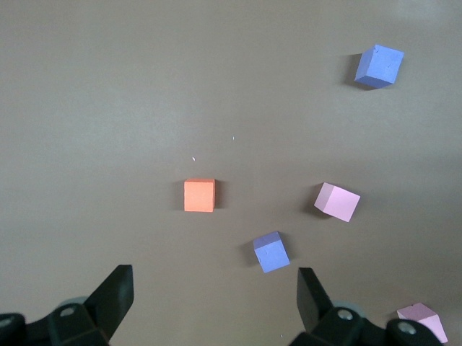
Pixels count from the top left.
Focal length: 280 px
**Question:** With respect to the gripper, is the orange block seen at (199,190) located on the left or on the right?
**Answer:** Left.

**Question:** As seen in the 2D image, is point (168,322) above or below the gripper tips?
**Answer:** Below.

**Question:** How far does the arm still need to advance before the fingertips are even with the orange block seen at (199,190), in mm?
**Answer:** 416 millimeters.

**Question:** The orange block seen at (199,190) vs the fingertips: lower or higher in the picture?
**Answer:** Higher.

